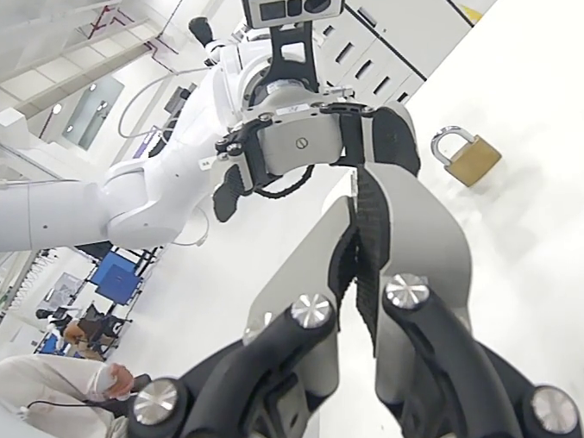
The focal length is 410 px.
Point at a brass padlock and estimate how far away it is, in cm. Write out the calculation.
Position in the image: (470, 162)
Edge pixels: (448, 172), (477, 135)
Span in the image = √((477 − 448)² + (172 − 135)²) = 47 px
True span ≈ 4.2 cm
Distance from the camera = focal length × true span / span in the image = 410 × 4.2 / 47 = 36.6 cm
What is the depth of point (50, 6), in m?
4.815
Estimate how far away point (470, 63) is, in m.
0.551
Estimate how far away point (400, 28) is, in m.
2.266
